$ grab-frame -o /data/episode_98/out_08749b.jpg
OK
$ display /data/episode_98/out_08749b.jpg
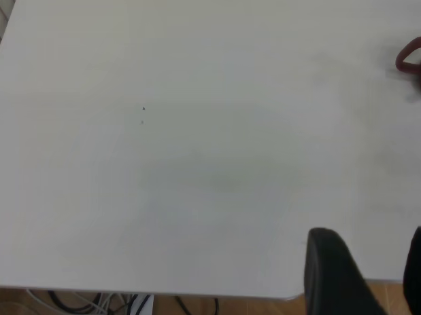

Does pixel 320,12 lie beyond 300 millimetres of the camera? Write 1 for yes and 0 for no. 1
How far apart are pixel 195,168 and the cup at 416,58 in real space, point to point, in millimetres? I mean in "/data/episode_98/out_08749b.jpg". 331
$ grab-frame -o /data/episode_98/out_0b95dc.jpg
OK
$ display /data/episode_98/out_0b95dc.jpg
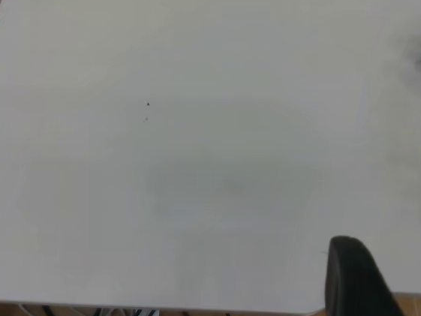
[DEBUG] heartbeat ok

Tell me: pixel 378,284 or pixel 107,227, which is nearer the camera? pixel 378,284
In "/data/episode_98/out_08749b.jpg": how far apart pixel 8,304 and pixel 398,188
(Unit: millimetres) 1066
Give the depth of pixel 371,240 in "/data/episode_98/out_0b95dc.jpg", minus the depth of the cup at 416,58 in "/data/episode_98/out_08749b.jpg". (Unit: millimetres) -97
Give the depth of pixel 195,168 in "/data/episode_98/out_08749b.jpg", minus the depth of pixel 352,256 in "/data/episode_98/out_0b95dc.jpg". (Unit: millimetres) 390
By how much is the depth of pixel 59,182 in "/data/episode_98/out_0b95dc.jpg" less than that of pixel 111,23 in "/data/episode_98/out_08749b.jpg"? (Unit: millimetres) 103
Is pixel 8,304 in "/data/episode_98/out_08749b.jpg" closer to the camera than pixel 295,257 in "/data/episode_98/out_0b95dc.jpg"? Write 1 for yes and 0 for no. 0
